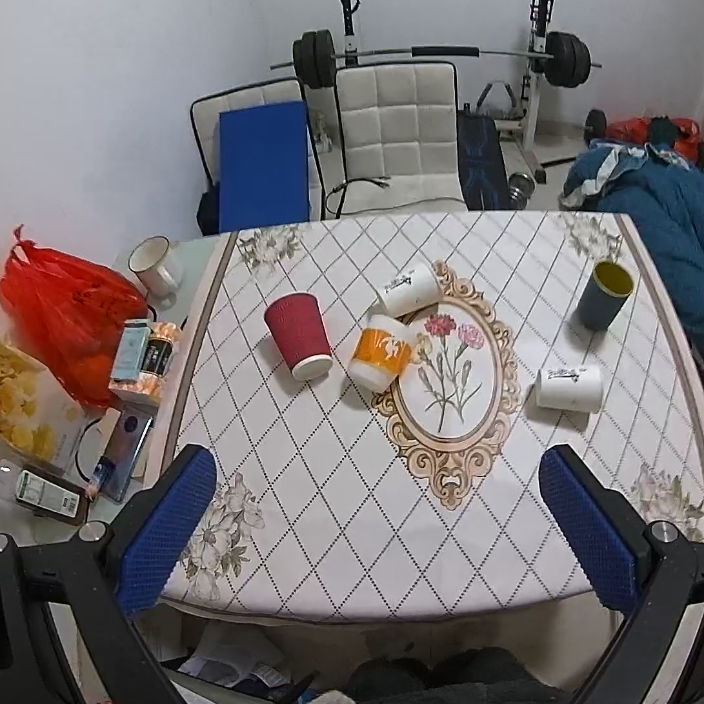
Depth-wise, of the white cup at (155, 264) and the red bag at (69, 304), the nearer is the red bag.
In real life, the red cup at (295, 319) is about 12.7 centimetres long.
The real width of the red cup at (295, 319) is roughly 7.3 centimetres.
